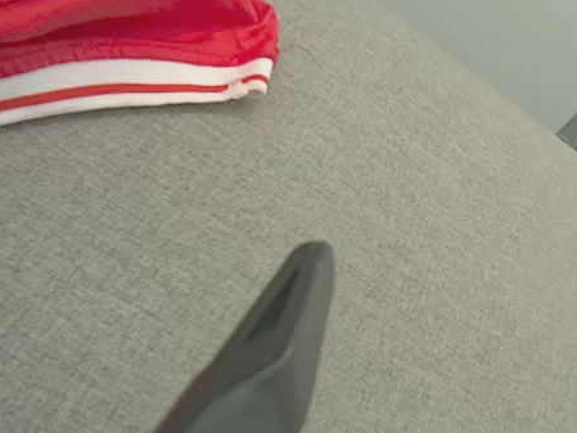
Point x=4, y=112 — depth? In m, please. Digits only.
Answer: 0.202
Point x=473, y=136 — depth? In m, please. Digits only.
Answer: 0.324
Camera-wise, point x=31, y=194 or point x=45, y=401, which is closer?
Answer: point x=45, y=401
